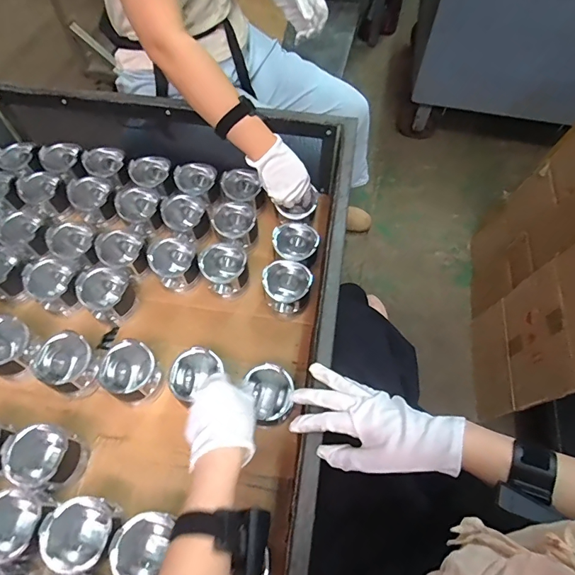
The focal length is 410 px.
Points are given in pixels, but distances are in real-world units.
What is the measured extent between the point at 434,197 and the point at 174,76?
1.146m

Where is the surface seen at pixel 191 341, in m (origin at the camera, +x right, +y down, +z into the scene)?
(-0.172, 0.097, 0.726)

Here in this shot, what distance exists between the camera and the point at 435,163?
1.633 m

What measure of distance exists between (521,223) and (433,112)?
1.952 ft

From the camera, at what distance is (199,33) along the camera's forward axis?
795 millimetres

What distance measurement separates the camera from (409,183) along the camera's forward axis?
155.1cm

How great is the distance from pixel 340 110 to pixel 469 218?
0.715 metres

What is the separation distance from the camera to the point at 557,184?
3.337ft

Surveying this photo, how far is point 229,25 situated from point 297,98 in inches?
10.19

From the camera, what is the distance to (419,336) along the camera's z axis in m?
1.224

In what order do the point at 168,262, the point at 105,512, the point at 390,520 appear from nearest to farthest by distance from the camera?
1. the point at 390,520
2. the point at 105,512
3. the point at 168,262

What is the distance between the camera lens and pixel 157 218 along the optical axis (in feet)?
2.513

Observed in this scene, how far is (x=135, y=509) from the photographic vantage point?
23.53 inches

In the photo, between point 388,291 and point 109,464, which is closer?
point 109,464

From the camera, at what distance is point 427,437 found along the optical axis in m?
0.397

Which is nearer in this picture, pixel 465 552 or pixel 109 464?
pixel 465 552

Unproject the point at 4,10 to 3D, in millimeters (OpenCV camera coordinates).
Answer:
(-1419, -1387, 2037)

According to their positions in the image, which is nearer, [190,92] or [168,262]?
[190,92]

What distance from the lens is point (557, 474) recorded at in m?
0.381

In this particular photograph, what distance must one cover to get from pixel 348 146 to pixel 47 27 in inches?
89.38

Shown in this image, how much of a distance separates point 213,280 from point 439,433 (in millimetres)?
441

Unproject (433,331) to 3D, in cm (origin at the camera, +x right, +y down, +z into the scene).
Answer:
(43.9, 13.1, 121.9)

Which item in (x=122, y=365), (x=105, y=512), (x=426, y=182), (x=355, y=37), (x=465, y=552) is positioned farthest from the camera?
(x=355, y=37)
